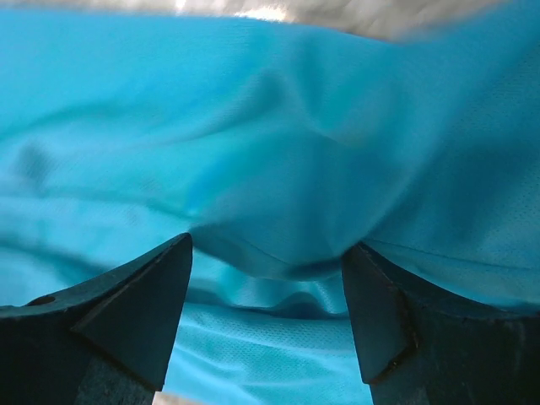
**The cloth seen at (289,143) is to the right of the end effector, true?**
yes

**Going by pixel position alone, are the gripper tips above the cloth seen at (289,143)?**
No.

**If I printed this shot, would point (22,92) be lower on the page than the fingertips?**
No.

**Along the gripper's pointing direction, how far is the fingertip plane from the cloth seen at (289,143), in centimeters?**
Around 1.9 cm to go.

